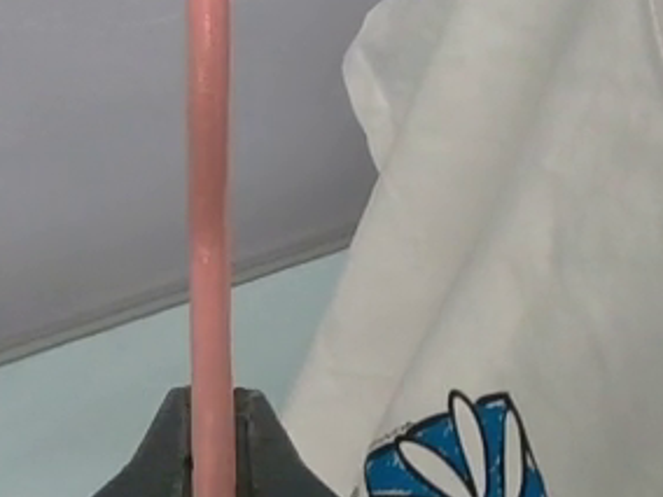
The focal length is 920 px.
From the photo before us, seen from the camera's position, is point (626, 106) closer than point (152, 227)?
Yes

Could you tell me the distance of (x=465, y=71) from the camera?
0.345m

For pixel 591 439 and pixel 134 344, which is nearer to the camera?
pixel 591 439

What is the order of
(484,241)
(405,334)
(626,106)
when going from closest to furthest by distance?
(626,106) < (484,241) < (405,334)

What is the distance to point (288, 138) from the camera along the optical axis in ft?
2.405

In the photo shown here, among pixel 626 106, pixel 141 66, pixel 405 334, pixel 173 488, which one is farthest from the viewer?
pixel 141 66

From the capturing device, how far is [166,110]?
0.658 m

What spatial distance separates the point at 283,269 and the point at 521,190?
0.460 m

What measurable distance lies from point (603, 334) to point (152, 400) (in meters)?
0.426

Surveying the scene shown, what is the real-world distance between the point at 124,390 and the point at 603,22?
17.57 inches

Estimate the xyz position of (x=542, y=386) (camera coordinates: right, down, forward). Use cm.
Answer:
(6.0, 4.0, 26.8)

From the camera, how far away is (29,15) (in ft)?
1.848

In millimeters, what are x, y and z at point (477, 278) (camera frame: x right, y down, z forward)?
(45, 10, 292)

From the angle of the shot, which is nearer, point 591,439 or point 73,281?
point 591,439

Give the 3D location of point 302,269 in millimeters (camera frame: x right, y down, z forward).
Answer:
(-24, 17, 725)

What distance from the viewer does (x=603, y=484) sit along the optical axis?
0.825ft

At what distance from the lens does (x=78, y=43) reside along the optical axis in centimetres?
59.2

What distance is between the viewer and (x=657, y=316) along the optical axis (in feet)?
0.763

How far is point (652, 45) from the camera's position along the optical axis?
0.246 meters

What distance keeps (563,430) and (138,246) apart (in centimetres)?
51.2

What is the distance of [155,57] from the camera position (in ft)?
2.057

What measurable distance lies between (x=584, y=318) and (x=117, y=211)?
0.494 meters

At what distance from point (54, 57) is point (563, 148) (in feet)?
1.359
